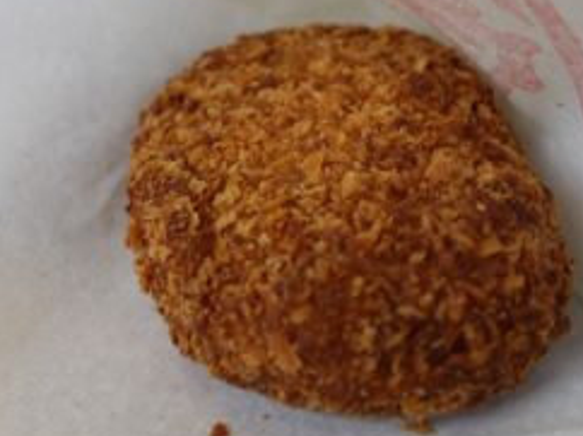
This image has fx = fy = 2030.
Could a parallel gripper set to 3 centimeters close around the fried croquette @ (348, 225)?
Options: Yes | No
No
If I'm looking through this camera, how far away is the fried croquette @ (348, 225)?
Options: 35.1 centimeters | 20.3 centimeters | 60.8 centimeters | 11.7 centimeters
35.1 centimeters
